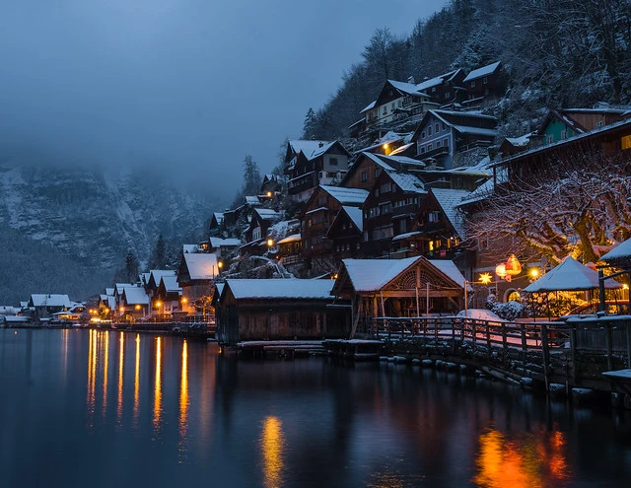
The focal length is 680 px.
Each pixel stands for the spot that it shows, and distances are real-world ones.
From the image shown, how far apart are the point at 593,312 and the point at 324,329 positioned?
25.2m

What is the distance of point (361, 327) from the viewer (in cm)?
4944

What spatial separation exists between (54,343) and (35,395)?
5356cm

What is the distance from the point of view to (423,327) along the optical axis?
4066 centimetres

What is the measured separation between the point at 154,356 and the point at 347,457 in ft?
132

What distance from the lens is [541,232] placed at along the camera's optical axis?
36.4 m

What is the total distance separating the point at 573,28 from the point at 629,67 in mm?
8462

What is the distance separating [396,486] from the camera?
44.8ft

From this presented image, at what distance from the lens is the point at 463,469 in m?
15.1

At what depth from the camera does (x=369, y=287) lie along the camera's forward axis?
4528cm

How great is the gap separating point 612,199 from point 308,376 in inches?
746

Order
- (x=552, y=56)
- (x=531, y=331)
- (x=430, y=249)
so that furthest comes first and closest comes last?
(x=552, y=56), (x=430, y=249), (x=531, y=331)

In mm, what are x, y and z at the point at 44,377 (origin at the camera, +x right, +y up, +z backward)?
(-15273, -7511, -38156)

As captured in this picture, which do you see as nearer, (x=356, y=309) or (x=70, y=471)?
(x=70, y=471)

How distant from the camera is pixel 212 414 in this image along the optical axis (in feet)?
76.8

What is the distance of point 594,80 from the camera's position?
230ft

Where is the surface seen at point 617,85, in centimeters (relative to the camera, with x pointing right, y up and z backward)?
(2980, 1566, -6669)

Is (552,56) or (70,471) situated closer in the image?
(70,471)

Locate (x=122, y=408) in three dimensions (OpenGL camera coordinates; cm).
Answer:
(-718, -614, -2520)

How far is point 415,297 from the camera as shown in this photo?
47.5 m

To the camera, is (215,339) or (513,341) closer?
(513,341)

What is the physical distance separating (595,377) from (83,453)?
15860 mm

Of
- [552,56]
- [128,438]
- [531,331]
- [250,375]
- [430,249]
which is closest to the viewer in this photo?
[128,438]
